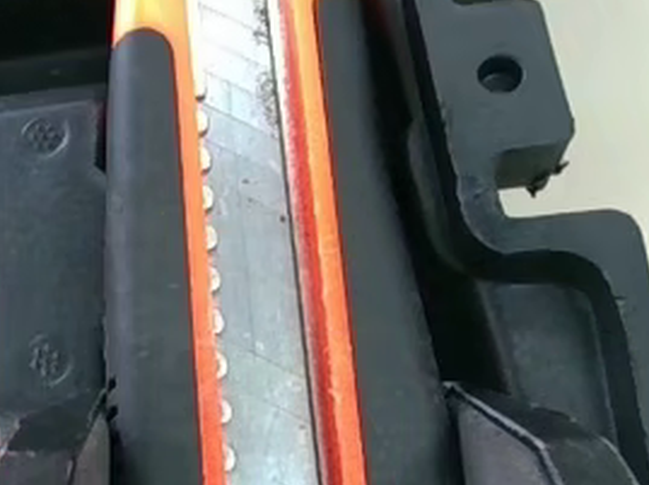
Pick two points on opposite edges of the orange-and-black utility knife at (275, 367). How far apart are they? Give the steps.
Physical span ≈ 3.2 cm
Edges: (109, 367), (435, 367)
Apparent span = 435 - 109 = 326 px
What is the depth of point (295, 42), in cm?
10.1
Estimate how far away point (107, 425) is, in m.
0.090
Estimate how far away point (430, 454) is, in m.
0.090
